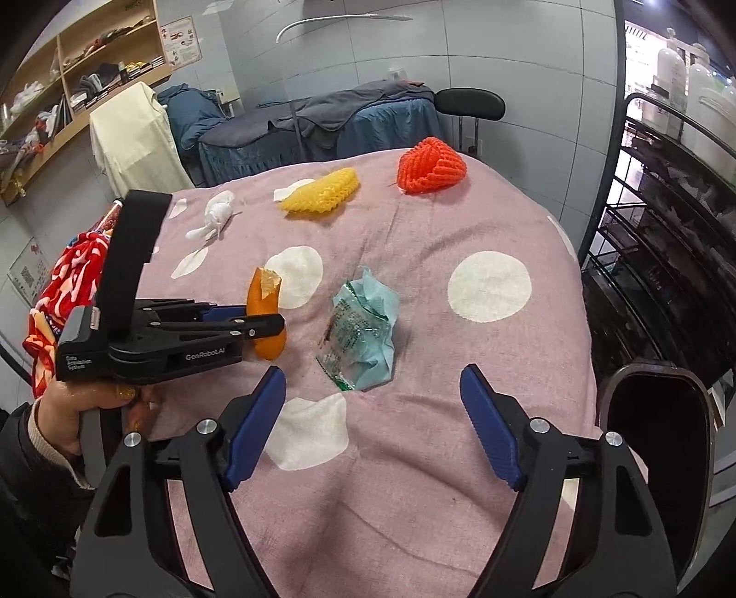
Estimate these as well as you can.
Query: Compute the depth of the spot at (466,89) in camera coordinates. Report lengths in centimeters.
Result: 88.1 cm
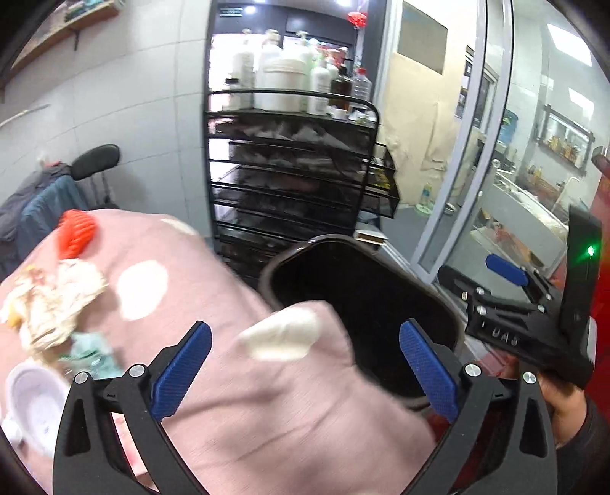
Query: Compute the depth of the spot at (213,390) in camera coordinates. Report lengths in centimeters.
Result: 13.2 cm
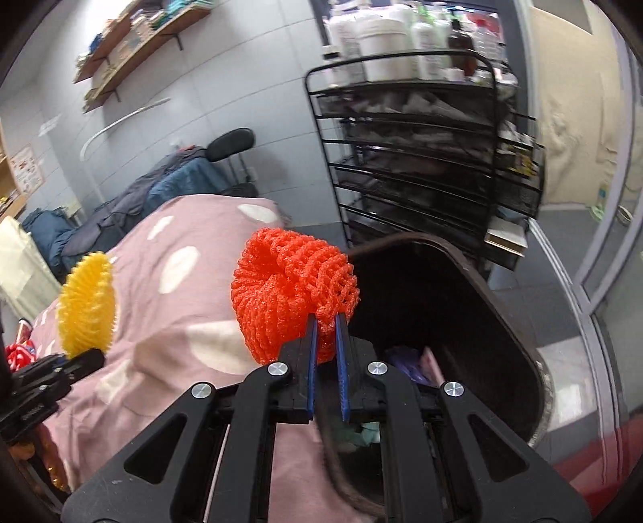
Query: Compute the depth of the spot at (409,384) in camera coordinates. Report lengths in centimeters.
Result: 7.0 cm
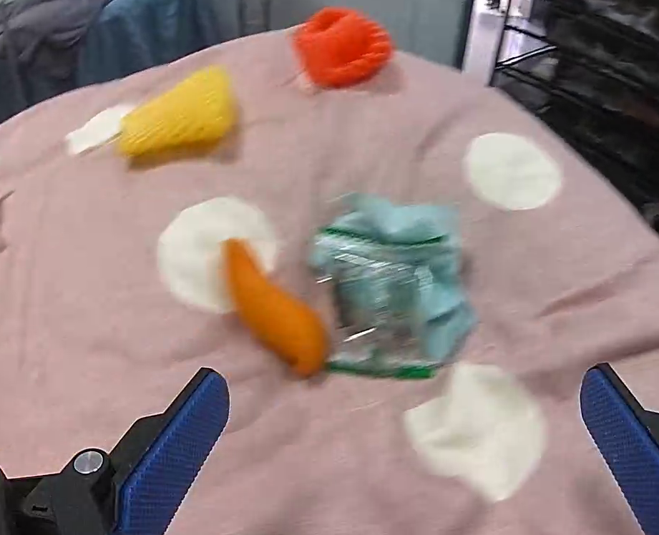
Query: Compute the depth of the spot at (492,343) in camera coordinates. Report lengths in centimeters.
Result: 20.3 cm
